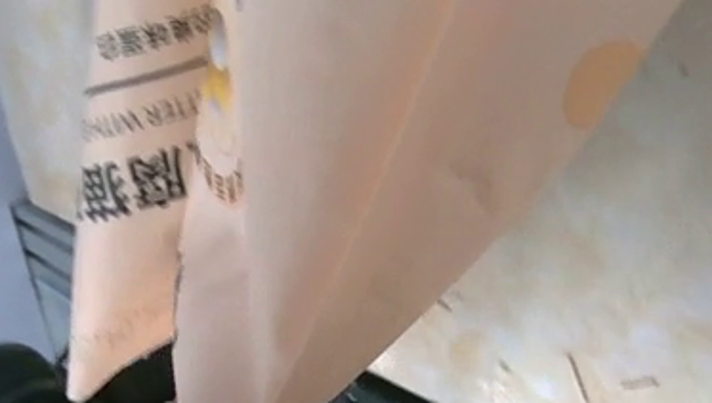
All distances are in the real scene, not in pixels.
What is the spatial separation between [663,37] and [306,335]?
14.1cm

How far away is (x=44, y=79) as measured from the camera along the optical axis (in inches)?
21.15

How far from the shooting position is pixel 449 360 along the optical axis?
310 mm

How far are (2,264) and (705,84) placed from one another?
631mm

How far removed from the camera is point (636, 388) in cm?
25.1

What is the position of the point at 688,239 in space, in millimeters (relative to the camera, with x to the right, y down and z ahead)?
(83, 11, 225)

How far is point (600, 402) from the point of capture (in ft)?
0.859

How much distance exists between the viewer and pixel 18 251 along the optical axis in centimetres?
70.4

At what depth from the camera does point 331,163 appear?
109 millimetres

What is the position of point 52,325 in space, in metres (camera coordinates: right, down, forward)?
(-0.277, 0.112, 0.717)

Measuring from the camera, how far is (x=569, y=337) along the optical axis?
26.4 centimetres

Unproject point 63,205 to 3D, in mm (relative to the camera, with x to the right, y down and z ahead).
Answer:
(-216, 2, 592)

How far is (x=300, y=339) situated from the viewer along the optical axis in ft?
0.363

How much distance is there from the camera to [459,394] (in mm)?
313
